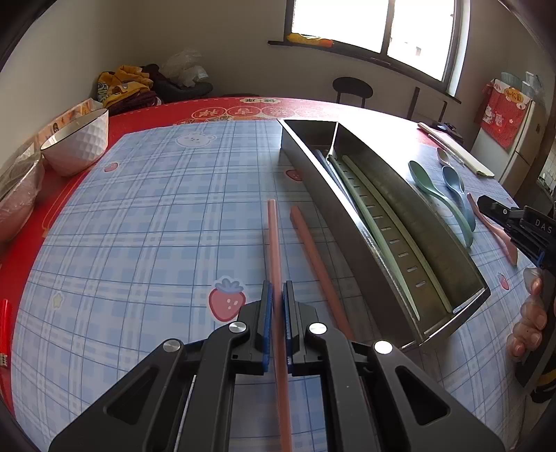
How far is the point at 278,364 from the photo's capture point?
9.7 cm

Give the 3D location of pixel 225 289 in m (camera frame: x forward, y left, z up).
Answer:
(0.138, 0.034, -0.039)

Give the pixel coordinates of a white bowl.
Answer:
(78, 142)

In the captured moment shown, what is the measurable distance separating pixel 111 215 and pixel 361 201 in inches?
10.24

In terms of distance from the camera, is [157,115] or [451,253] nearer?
[451,253]

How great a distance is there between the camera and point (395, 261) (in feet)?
0.534

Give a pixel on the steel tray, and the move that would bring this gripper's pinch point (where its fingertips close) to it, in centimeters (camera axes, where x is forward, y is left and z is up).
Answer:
(350, 236), offset (1.3, -5.2, 3.1)

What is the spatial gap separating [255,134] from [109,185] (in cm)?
22.4

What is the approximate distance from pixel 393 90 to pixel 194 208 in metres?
1.523

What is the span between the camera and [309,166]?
0.630ft

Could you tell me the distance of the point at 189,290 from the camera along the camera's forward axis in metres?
0.135

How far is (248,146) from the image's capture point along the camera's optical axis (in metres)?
0.277

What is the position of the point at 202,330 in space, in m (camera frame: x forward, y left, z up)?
(0.117, 0.046, -0.061)

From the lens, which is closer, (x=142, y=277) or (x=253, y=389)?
(x=253, y=389)

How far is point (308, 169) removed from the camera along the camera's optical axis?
19.8 centimetres

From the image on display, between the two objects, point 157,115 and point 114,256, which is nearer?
point 114,256

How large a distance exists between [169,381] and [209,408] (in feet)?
0.058

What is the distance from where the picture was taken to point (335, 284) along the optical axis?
0.480 feet

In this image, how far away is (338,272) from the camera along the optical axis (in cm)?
15.3
